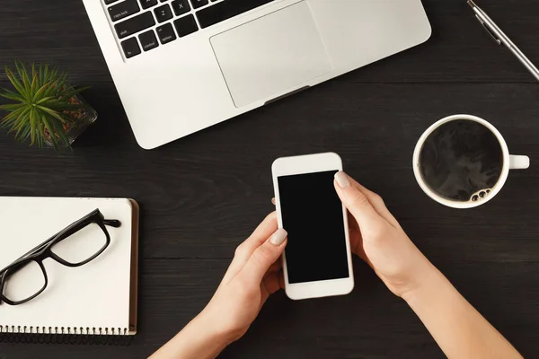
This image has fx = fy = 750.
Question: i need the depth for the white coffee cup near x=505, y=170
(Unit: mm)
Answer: 691

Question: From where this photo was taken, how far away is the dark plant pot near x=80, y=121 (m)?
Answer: 0.748

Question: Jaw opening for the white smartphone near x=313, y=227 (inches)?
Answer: 2.6

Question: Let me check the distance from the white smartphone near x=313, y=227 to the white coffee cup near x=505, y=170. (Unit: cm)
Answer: 18.8

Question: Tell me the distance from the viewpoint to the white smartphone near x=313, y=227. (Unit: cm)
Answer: 72.8

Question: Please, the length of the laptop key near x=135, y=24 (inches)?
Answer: 1.6

